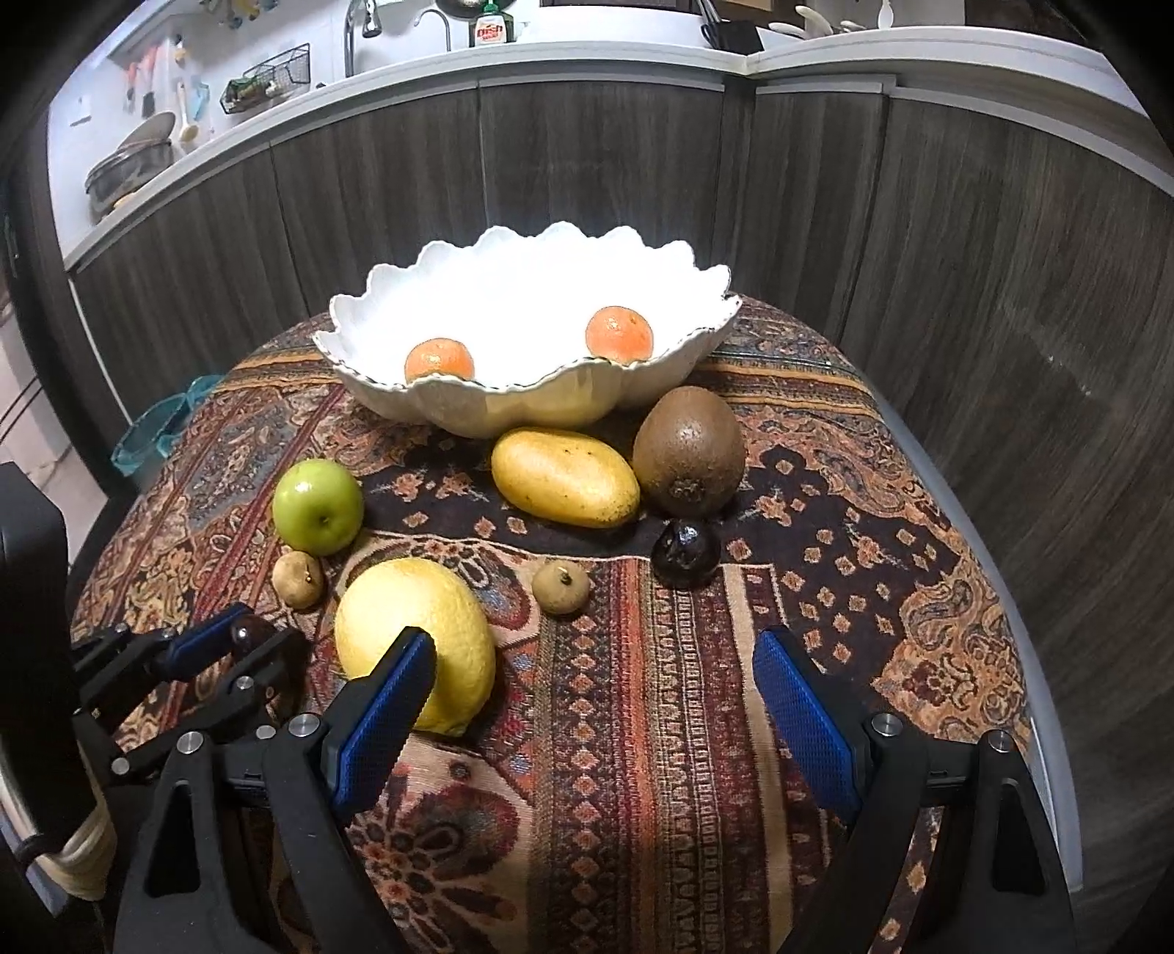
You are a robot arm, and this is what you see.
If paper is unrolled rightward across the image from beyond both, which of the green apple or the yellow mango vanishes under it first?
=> the green apple
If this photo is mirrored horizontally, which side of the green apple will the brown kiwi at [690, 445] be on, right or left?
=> left
